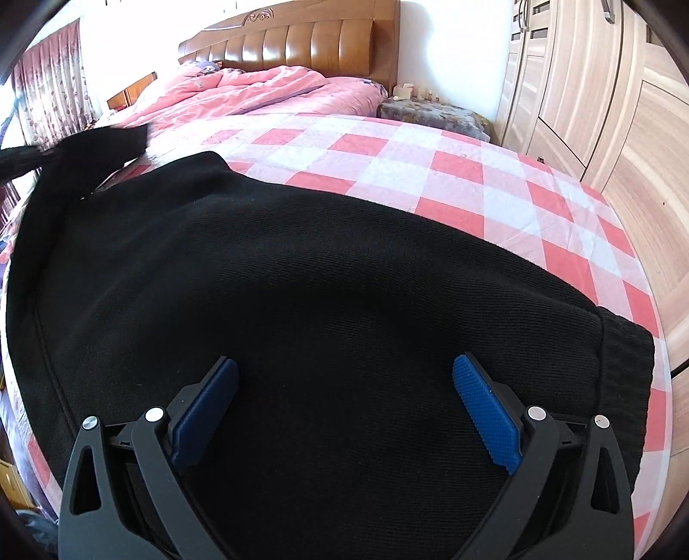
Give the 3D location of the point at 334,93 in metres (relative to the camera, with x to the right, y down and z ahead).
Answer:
(-0.050, -0.794, 0.888)

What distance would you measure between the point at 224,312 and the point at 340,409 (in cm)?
7.0

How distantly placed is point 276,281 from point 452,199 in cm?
16.6

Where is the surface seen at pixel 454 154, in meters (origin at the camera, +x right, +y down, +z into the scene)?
(0.125, -0.153, 0.263)

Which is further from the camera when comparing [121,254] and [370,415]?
[121,254]

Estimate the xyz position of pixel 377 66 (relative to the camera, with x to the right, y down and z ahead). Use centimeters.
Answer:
(17.0, -120.2, 108.5)

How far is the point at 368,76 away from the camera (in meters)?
1.114

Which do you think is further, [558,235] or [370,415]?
[558,235]

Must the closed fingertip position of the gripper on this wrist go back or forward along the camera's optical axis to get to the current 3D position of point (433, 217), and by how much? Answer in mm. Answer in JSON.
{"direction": "forward", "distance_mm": 60}

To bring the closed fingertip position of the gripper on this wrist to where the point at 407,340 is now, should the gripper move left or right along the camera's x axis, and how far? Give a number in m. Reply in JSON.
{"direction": "right", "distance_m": 0.026}

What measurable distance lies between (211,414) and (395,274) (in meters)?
0.099

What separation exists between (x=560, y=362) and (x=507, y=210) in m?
0.154

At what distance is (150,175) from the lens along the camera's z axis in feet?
0.670

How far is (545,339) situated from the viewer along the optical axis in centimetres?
10.3

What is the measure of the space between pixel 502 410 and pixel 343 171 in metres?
0.226

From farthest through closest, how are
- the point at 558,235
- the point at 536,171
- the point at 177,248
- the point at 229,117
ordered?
the point at 229,117, the point at 536,171, the point at 558,235, the point at 177,248

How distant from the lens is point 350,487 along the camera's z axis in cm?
7.9

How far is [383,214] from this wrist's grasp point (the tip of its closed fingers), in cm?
8.4

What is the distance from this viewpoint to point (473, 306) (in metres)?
0.116

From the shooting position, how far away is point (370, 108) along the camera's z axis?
98.4 centimetres

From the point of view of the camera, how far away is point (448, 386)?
4.05 inches

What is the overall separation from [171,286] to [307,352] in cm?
8.9

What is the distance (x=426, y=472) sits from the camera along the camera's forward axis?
0.081 meters

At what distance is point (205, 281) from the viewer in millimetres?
126

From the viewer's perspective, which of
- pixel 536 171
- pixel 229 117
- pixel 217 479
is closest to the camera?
pixel 217 479

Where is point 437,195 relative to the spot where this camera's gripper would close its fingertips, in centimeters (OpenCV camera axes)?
(7.6, -11.4, 8.0)

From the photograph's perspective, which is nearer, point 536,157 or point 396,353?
point 396,353
